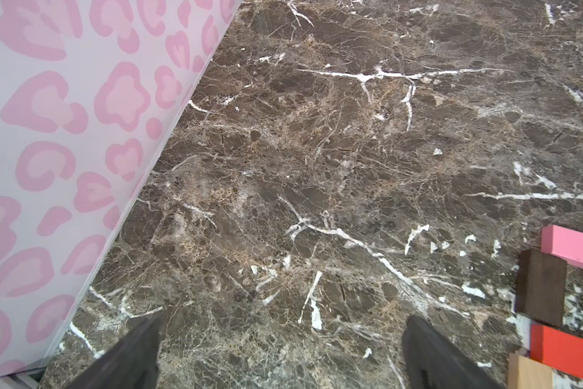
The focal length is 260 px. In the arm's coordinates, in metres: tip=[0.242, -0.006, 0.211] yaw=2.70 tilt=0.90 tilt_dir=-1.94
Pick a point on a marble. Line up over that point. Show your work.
Marble: pixel (402, 124)
Where the gripper would land: (298, 318)
Gap right in the image ≈ 0.146 m
Gap up in the image ≈ 0.215 m
Image right, in the arm's axes = (cos(yaw), sin(yaw)) = (cos(2.70), sin(2.70)) = (-0.904, 0.427)
Image up, in the arm's axes = (-sin(yaw), cos(yaw)) = (-0.427, -0.904)
Move = gap right × image right + gap up × image up = 0.146 × (-0.904, 0.427) + 0.215 × (-0.427, -0.904) = (-0.224, -0.132) m
Goal = tip + move = (0.242, -0.006) + (-0.224, -0.132) = (0.018, -0.138) m
Length of the move = √((-0.224)² + (-0.132)²) = 0.260 m
Lined up before moving (within 0.02 m)? 0.260 ≥ 0.02, so no
